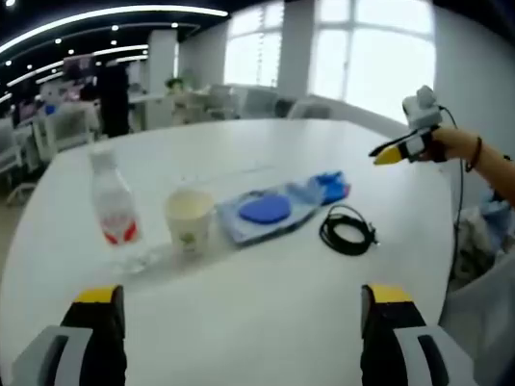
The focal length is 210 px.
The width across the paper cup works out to 5.4 cm.
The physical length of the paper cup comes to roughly 9.0 cm.
